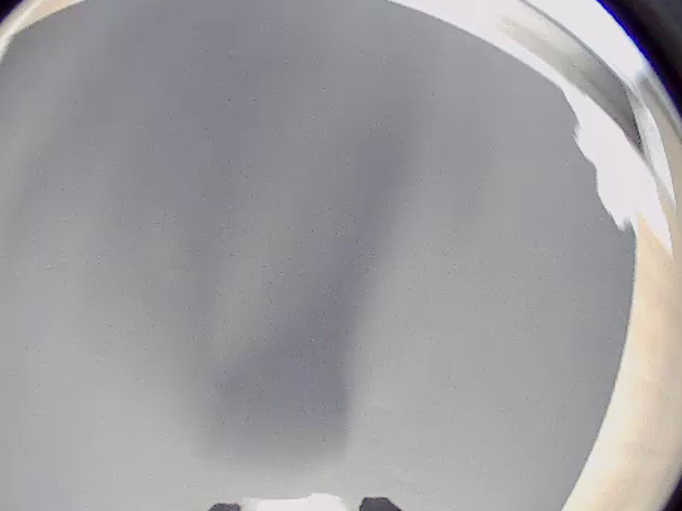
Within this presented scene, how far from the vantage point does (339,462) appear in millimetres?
96

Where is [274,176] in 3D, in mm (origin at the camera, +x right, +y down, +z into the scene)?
(-16, -19, 99)

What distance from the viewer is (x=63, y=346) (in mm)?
89

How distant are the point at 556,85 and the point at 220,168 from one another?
122 millimetres

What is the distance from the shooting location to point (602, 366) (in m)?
0.108

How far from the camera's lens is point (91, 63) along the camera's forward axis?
0.314 feet

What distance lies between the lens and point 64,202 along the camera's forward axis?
0.302 ft

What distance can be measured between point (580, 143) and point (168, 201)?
0.133m

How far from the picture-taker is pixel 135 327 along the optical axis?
0.093m

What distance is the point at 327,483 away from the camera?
0.095m

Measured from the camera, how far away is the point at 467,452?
0.100m

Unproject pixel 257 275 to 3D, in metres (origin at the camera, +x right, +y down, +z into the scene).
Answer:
(-0.019, 0.005, 0.097)

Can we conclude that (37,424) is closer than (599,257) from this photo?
Yes

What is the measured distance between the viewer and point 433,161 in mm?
104

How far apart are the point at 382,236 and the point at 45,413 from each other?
11.2 cm

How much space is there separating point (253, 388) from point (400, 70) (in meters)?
0.094

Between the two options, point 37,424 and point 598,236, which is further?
point 598,236

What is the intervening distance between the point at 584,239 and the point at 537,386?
0.162 ft

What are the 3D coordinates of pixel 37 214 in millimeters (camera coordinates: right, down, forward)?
(-89, -16, 91)
